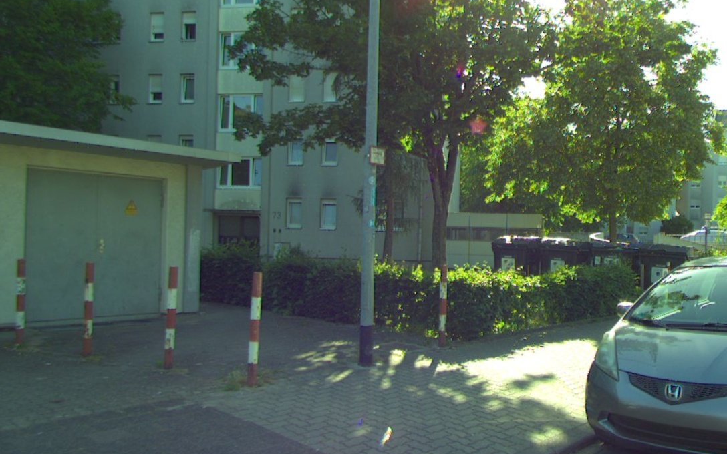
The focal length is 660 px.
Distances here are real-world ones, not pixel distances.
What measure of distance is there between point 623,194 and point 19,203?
57.3ft

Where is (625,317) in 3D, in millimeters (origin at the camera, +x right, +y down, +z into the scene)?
(2156, 712, 5291)

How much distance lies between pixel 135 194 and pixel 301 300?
10.6 feet

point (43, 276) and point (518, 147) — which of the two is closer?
point (43, 276)

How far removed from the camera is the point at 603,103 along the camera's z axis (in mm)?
20748

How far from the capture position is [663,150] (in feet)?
66.9

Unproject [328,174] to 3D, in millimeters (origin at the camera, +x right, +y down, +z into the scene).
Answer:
(-1430, -2141, 28441)

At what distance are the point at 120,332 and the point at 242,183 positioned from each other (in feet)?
76.8

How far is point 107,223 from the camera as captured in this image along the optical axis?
1080 cm

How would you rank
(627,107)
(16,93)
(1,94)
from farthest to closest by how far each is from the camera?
1. (1,94)
2. (16,93)
3. (627,107)

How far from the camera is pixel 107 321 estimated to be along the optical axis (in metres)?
10.7

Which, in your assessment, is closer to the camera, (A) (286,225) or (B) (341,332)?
(B) (341,332)

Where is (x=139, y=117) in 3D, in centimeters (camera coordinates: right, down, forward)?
(-995, -471, 3059)

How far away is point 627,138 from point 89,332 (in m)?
17.2

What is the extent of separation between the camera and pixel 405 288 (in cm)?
1013

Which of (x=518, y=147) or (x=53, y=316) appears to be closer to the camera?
(x=53, y=316)

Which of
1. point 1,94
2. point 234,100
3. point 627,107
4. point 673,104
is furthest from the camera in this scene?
point 234,100

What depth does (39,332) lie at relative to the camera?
369 inches

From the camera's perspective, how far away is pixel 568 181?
21.1 metres

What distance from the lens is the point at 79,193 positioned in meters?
10.5

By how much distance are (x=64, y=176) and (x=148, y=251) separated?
5.65ft

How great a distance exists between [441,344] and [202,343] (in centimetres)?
311

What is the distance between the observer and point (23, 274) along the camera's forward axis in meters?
9.92
